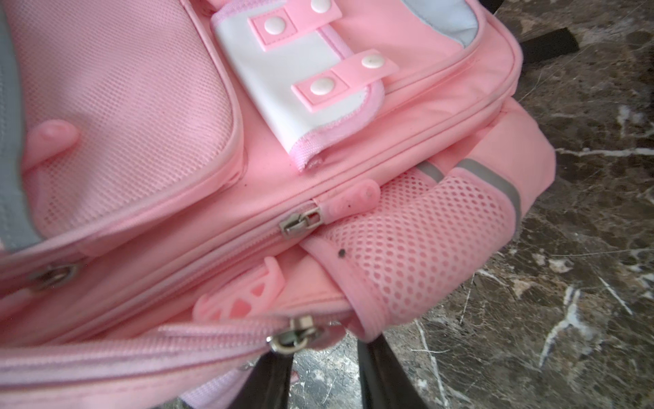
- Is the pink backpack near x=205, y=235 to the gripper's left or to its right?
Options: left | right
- left
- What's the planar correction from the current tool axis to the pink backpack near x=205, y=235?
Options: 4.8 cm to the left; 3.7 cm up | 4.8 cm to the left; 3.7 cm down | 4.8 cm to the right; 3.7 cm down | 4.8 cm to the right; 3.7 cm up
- 4.8 cm to the left; 3.7 cm up
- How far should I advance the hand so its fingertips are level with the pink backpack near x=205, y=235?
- 1.3 cm
